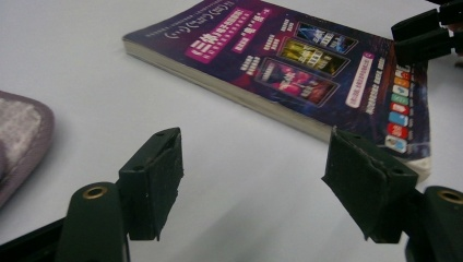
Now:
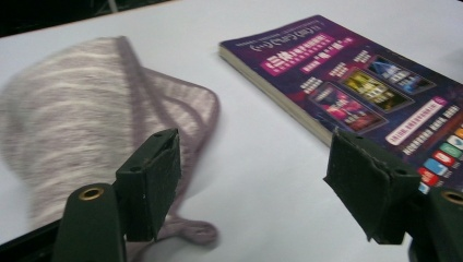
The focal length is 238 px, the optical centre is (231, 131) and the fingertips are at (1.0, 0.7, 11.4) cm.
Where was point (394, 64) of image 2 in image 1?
[318, 28]
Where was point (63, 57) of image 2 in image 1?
out of view
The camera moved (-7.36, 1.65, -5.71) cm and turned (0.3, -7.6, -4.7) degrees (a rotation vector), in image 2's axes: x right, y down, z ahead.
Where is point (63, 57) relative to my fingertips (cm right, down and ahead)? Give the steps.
Same point in image 1: out of view, so can't triangulate
Depth ≈ 14.7 cm
Right of the camera = (x − centre x) × depth ÷ focal length = (63 − 231) × 14.7 ÷ 238 = -10.4 cm
Down from the camera = (y − centre y) × depth ÷ focal length = (57 − 131) × 14.7 ÷ 238 = -4.6 cm
From the fingertips = (right, down, depth) − fingertips = (-10.4, -4.6, 14.7) − (1.0, 0.7, 11.4) = (-11.4, -5.3, 3.3) cm
Between the fingers? no
